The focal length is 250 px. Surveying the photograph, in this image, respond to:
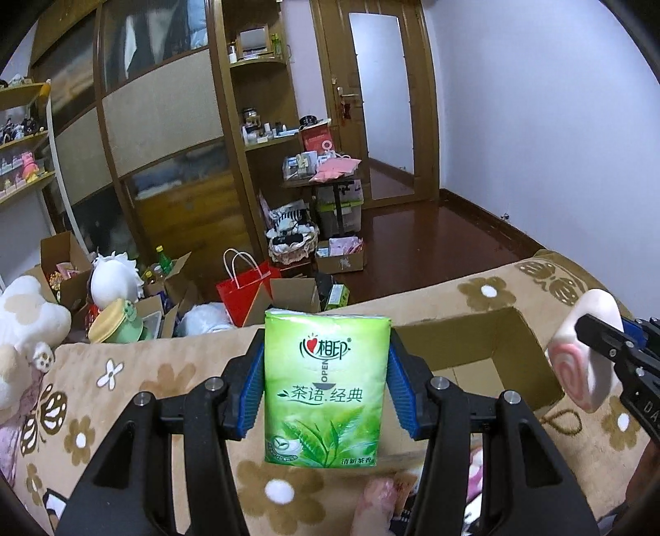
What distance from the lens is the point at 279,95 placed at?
1135 millimetres

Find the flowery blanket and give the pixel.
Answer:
(122, 414)

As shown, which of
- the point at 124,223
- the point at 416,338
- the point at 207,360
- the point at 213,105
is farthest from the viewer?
the point at 124,223

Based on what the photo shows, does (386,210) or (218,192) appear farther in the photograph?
(386,210)

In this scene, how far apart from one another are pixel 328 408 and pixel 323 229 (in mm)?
1499

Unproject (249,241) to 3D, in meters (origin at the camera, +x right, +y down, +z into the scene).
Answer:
(-0.418, -0.154, 1.342)

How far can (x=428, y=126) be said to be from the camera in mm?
1681

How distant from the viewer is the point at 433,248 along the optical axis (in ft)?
4.714

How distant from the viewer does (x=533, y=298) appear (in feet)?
1.225

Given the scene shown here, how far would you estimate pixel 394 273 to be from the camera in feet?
4.197

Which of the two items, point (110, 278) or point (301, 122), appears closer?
point (110, 278)

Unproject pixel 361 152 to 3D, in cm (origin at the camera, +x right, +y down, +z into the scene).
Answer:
(25.3, -85.3, 171.2)

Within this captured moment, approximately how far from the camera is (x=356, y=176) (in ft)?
3.751

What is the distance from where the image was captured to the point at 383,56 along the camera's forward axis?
1.360m

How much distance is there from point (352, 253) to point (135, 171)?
3.938ft

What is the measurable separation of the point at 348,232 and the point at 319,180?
0.601 m

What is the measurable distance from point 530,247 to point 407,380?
1.653 metres

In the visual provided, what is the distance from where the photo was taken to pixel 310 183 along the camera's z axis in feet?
3.559
